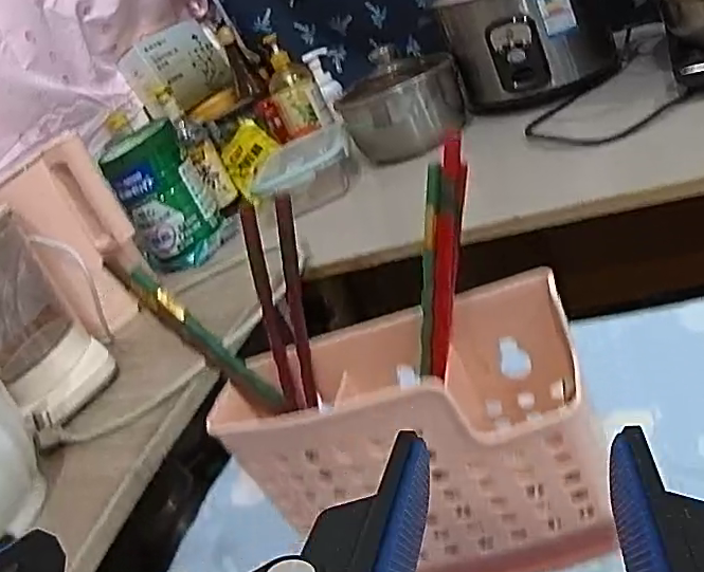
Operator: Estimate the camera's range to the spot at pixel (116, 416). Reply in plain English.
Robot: Along the camera's viewing axis, the spot at pixel (116, 416) is 60.7 cm out.
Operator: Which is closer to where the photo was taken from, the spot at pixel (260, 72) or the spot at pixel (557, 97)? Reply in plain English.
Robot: Between the spot at pixel (260, 72) and the spot at pixel (557, 97), the lens is nearest to the spot at pixel (557, 97).
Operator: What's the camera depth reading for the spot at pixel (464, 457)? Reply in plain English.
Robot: The spot at pixel (464, 457) appears at a camera distance of 29.1 cm.
